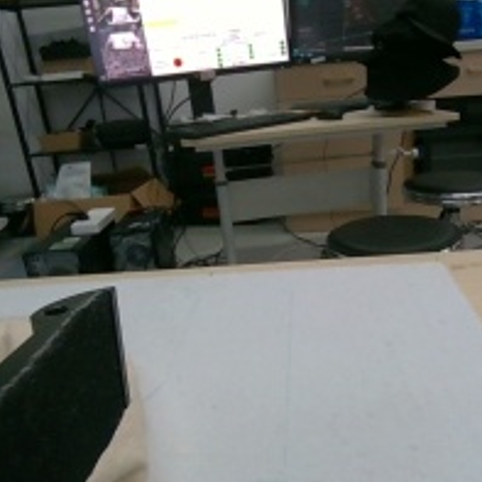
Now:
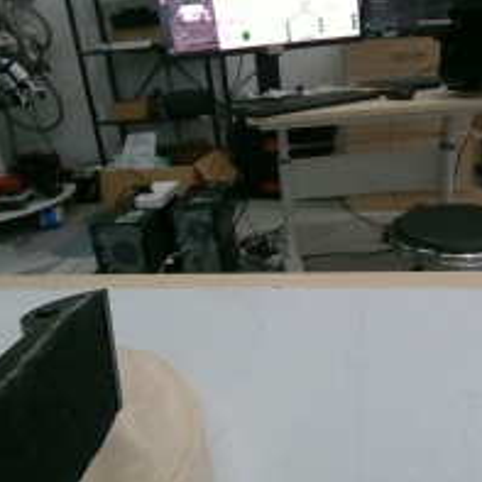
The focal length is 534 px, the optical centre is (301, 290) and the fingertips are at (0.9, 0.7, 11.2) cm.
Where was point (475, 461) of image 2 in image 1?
[392, 392]
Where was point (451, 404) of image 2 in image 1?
[372, 352]
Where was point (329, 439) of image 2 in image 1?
[258, 387]
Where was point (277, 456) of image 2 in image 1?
[210, 404]
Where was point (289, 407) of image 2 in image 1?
[222, 366]
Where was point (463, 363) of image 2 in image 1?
[384, 320]
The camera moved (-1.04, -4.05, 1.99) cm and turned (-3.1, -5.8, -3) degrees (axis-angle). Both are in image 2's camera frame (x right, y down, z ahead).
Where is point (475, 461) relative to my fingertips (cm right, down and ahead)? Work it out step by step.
Match in image 1: (392, 392)
Lens distortion: small
With the camera's turn undone = (392, 392) rotated by (3.1, 5.8, 3) degrees = (443, 370)
Parallax in y = 370 - 461 = -91 px
Pixels from centre = 370 - 290 = 80 px
Depth = (focal length * move down - pixels from centre * move ahead) / parallax = (534 * (-4.05) - 80 * 1.99) / (-91) = (-2162.7 - 159.2) / (-91) = -2321.9 / (-91) = 25.5 cm
Right of the camera = (x - centre x) * depth / focal length = (475 - 301) * 25.5 / 534 = 8.3 cm
Down from the camera = (y - centre y) * depth / focal length = (461 - 290) * 25.5 / 534 = 8.2 cm
Offset = (right, down, depth) - fingertips = (8.3, 8.2, 25.5) - (0.9, 0.7, 11.2) = (7.4, 7.5, 14.3) cm
Between the fingers? no
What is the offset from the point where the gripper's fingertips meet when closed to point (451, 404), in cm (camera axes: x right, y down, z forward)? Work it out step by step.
Match in image 1: (372, 352)
Lens distortion: small
With the camera's turn undone = (372, 352) rotated by (3.1, 5.8, 3) degrees = (425, 329)
Parallax in y = 329 - 404 = -75 px
Pixels from centre = 329 - 290 = 39 px
Depth = (focal length * move down - pixels from centre * move ahead) / parallax = (534 * (-4.05) - 39 * 1.99) / (-75) = (-2162.7 - 77.61) / (-75) = -2240.31 / (-75) = 29.9 cm
Right of the camera = (x - centre x) * depth / focal length = (451 - 301) * 29.9 / 534 = 8.4 cm
Down from the camera = (y - centre y) * depth / focal length = (404 - 290) * 29.9 / 534 = 6.4 cm
Offset = (right, down, depth) - fingertips = (8.4, 6.4, 29.9) - (0.9, 0.7, 11.2) = (7.5, 5.7, 18.7) cm
Between the fingers? no
